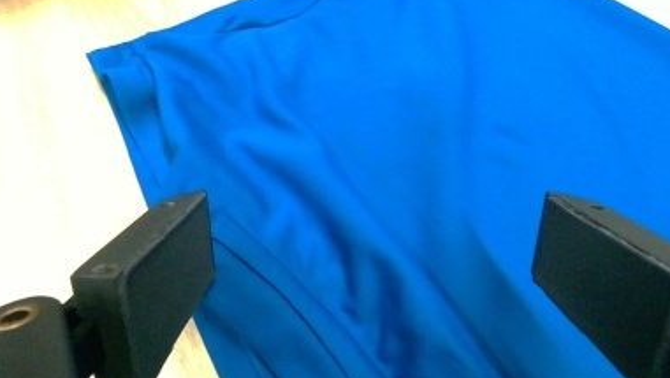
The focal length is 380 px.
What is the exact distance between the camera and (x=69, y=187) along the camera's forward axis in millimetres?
138

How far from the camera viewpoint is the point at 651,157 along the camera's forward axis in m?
0.131

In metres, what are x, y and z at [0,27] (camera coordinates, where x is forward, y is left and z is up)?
(0.189, 0.165, 0.080)

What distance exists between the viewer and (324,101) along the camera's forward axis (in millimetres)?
152

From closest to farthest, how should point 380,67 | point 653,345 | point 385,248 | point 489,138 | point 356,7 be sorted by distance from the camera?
point 653,345 < point 385,248 < point 489,138 < point 380,67 < point 356,7

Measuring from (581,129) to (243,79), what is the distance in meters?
0.131

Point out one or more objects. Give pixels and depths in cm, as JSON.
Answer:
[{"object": "blue fabric", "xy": [389, 180], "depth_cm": 13.2}]

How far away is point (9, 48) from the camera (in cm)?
18.0

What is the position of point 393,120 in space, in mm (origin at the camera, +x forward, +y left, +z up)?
(146, -22, 26)

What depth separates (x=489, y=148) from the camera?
136 mm

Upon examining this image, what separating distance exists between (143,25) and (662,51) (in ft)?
0.765

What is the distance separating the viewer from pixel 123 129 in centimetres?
14.7

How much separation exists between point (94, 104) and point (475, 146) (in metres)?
0.153

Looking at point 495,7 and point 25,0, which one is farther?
point 25,0

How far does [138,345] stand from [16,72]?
0.173 m

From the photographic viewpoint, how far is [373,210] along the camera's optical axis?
0.127 metres

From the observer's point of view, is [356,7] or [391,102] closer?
[391,102]

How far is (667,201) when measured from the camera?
0.122 m
